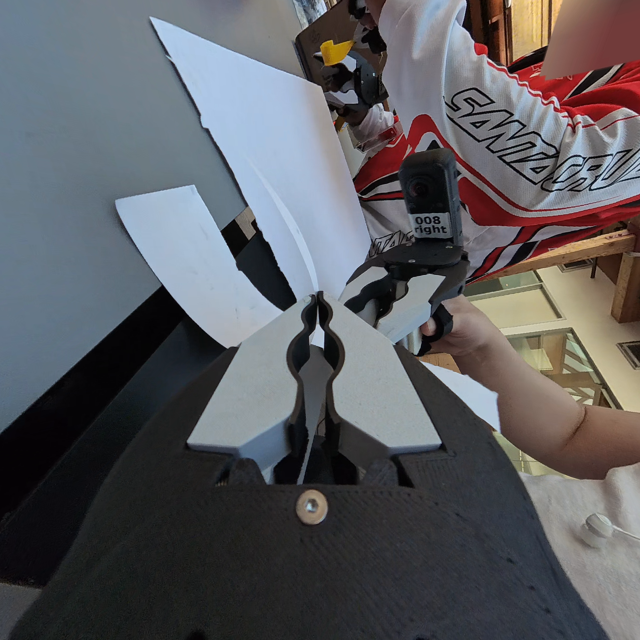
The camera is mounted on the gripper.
Operator: Depth to the spot at [614, 140], please.
Robot: approx. 27.1cm
Operator: Tell me if the spot at [101, 272] is beyond 25cm from the camera. Return a boolean.
Robot: false
Operator: Depth to the spot at [26, 319], please.
Robot: approx. 9.7cm
